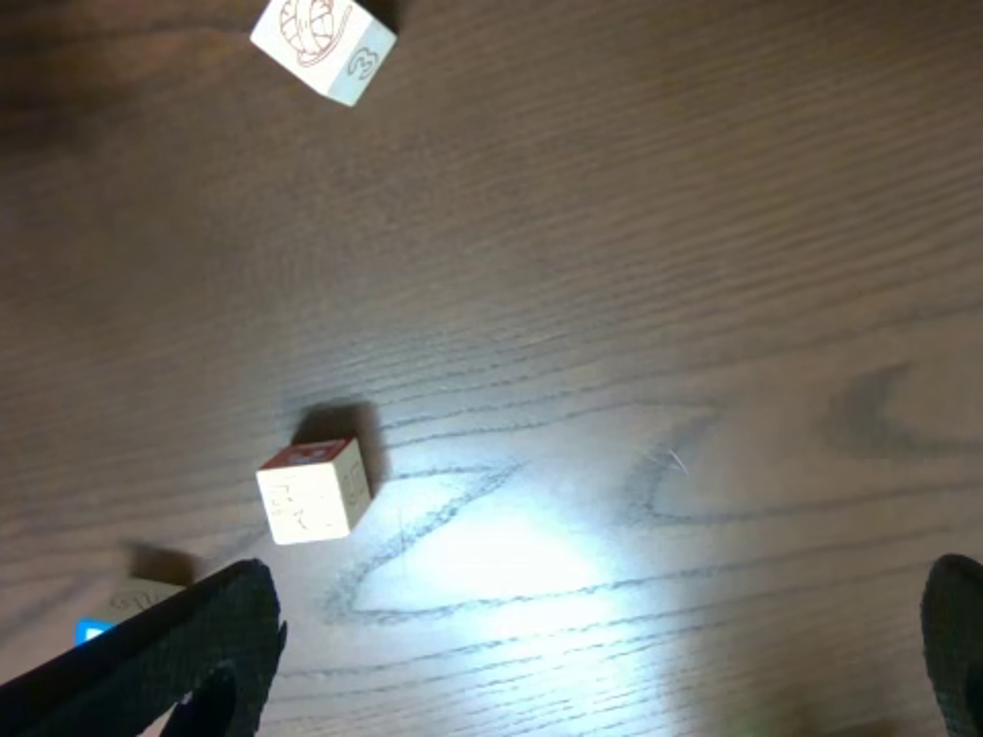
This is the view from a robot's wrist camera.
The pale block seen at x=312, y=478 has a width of 1.5 inches.
